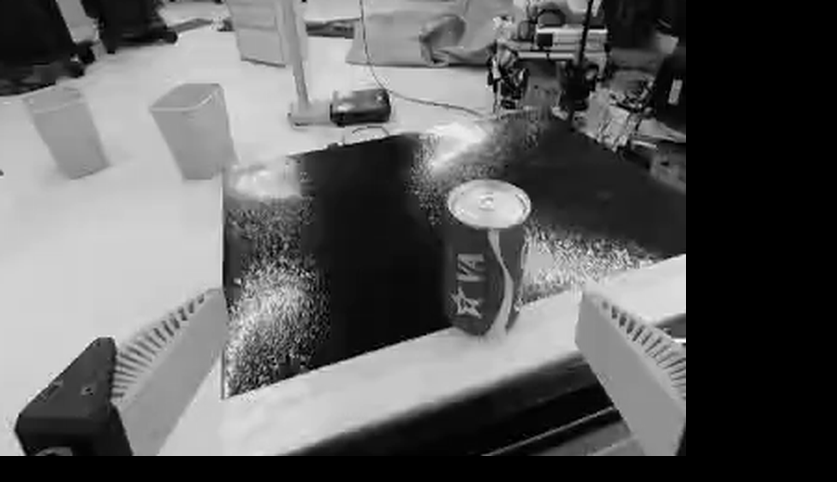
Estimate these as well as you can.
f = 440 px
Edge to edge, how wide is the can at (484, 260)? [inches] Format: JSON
{"estimate_in": 2.2}
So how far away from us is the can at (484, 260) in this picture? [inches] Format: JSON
{"estimate_in": 11.3}
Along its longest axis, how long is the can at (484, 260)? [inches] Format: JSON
{"estimate_in": 4.4}
